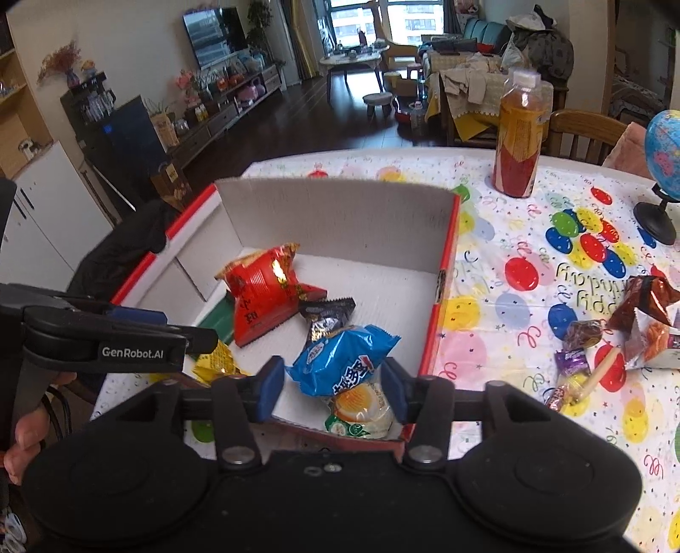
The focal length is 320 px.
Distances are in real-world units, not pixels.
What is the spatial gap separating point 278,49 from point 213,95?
165.4cm

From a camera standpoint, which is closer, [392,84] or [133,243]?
[133,243]

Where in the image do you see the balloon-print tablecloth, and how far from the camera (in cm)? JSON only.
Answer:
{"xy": [531, 272], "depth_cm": 30.7}

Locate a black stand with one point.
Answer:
(656,223)

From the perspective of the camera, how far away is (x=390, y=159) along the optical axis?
0.507 metres

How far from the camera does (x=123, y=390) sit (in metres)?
0.306

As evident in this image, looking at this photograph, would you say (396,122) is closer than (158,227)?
No

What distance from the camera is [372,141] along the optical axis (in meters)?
2.200

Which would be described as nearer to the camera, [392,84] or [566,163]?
[566,163]

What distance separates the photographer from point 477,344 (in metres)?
0.271

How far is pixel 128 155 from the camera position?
164.1cm

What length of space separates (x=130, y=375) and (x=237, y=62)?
404.5 centimetres

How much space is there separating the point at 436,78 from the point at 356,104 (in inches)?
53.64

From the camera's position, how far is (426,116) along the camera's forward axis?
1.761m

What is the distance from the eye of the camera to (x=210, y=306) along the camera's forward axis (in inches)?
14.38

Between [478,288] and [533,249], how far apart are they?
103 mm

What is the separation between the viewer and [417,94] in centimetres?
239.6

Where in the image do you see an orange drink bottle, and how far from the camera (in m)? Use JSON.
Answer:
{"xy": [521, 141], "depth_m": 0.328}

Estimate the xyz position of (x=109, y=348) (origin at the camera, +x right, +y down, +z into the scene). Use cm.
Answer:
(-10.1, 2.6, 11.6)

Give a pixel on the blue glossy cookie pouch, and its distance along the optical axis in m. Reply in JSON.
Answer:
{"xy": [340, 360], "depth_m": 0.230}

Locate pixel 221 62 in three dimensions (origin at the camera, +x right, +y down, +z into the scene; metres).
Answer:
(-1.285, -2.605, 2.773)
